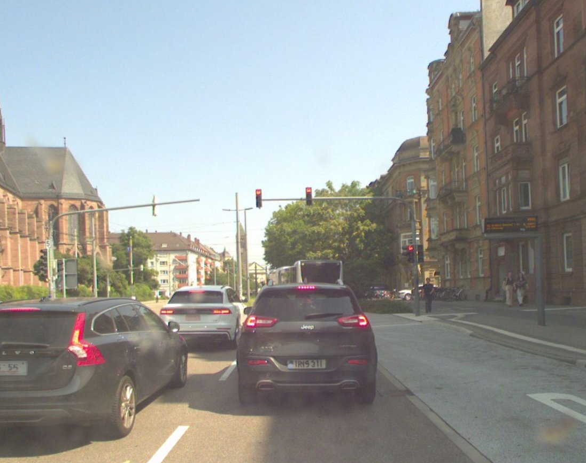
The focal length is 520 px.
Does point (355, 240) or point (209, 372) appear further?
point (355, 240)

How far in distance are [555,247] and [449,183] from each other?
15.0 meters

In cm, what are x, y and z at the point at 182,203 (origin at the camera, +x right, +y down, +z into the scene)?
(-504, -118, 2361)

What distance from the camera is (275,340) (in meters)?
6.23

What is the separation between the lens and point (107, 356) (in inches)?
195

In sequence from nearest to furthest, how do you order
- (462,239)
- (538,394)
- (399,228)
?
(538,394) < (462,239) < (399,228)

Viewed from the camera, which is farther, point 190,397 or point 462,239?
point 462,239

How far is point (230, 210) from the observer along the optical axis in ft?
150

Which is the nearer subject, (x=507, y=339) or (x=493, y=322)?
(x=507, y=339)

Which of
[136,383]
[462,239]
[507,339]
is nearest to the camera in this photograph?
[136,383]

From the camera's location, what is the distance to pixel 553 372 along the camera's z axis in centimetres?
804

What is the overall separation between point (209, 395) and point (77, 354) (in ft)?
9.89

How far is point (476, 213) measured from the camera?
3801 cm

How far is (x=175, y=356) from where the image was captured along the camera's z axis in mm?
7557

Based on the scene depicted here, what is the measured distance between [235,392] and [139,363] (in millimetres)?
2109

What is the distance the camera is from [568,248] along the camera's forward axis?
2606 centimetres

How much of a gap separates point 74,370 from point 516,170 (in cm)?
2807

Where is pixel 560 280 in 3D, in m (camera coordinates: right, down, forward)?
(13.39, 2.52, 26.15)

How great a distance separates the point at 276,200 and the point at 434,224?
2834 cm

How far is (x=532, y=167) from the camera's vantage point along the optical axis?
28.6m

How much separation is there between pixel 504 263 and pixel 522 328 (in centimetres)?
2116

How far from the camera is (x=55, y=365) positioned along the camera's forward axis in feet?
15.5

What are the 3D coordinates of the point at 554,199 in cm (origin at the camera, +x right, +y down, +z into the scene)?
(1326, -149, 2694)
